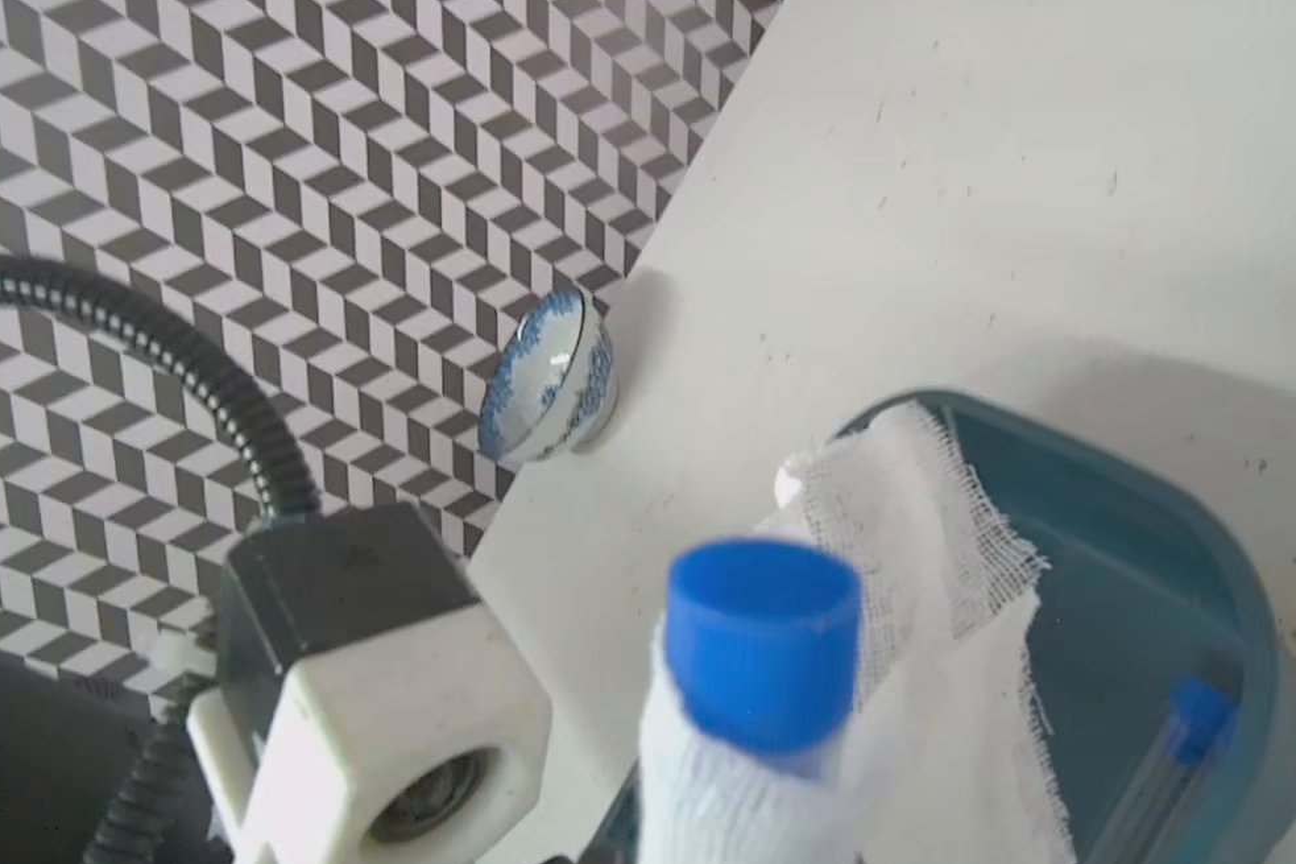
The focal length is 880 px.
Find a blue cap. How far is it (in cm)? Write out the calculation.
Location: (764, 644)
Edges: (748, 754), (772, 537)
Size in pixels = √((772 - 748)² + (754 - 537)²) = 218 px
Actual size ≈ 1.9 cm
Depth = focal length × actual size / size in pixels = 880 × 1.9 / 218 = 7.7 cm
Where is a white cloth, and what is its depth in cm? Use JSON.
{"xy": [731, 854], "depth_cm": 7.0}
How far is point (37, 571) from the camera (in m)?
0.574
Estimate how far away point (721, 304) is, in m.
0.530
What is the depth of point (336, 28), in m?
0.572
